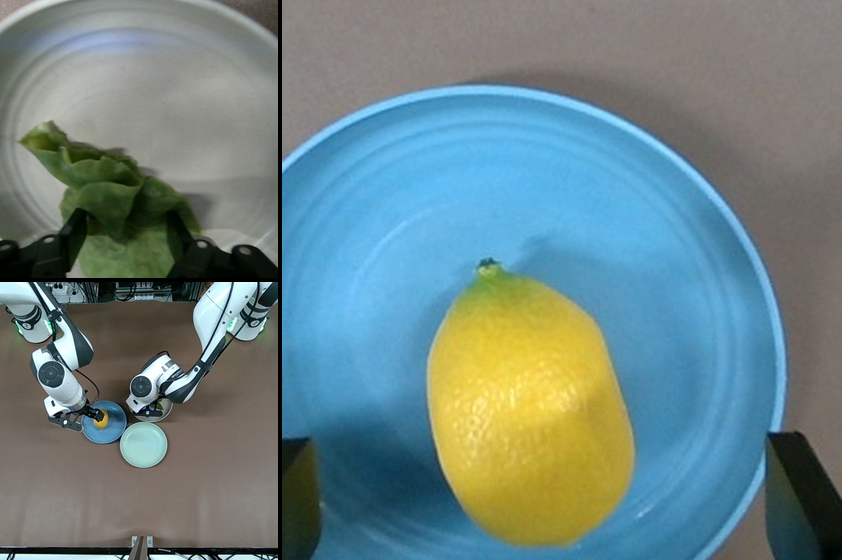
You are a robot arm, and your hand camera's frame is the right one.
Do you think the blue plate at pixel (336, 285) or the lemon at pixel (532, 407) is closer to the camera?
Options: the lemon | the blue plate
the lemon
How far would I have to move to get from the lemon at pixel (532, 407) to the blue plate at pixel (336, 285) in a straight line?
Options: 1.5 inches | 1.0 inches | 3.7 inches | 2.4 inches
3.7 inches
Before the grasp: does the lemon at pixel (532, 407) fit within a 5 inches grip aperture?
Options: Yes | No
Yes
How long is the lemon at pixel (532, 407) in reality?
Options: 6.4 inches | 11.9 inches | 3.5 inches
3.5 inches
